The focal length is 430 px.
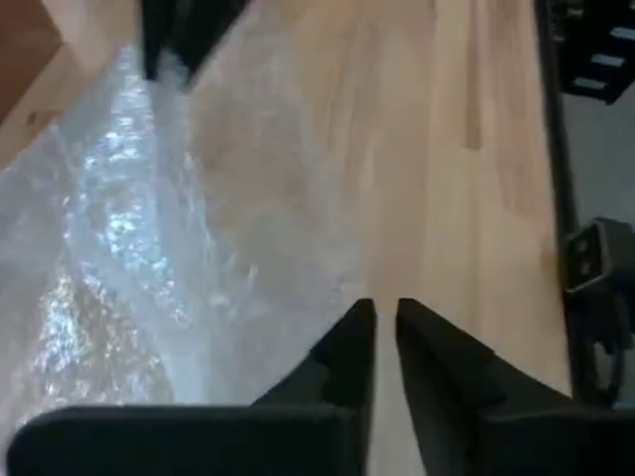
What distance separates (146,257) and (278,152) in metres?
0.13

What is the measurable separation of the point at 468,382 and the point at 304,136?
0.32 meters

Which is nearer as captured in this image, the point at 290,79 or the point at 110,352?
the point at 110,352

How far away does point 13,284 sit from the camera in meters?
0.29

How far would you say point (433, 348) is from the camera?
0.247 ft

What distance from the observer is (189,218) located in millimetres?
317

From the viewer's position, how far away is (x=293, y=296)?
11.71 inches

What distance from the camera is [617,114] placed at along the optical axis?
140.9cm

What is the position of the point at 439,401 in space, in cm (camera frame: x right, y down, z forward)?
(2.1, 2.8, 7.2)

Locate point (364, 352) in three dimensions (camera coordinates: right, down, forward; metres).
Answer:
(0.008, 0.020, 0.075)

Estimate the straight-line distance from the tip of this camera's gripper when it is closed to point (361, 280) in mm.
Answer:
198

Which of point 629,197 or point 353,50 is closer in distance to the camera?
point 353,50

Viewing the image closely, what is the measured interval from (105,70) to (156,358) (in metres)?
0.25

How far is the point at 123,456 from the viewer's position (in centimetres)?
3.7

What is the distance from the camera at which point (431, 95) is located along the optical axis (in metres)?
0.39

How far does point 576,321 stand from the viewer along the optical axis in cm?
29.5

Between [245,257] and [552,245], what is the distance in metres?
0.24

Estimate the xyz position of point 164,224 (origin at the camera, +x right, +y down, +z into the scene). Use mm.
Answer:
(-108, -10, 312)

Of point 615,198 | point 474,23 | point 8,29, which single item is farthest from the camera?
point 615,198

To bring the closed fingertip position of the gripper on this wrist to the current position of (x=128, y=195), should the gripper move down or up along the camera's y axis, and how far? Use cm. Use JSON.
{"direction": "up", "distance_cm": 5.1}

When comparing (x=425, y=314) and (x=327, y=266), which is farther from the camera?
(x=327, y=266)

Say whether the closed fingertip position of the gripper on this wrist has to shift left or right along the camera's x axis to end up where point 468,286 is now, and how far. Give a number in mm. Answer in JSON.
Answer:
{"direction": "right", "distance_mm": 94}

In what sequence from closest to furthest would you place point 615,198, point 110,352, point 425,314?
1. point 425,314
2. point 110,352
3. point 615,198

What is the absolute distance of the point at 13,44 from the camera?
350 millimetres

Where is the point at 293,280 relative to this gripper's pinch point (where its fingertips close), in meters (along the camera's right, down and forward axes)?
(-0.034, 0.010, 0.194)

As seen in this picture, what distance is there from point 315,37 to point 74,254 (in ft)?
0.93

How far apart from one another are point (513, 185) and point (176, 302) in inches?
10.93
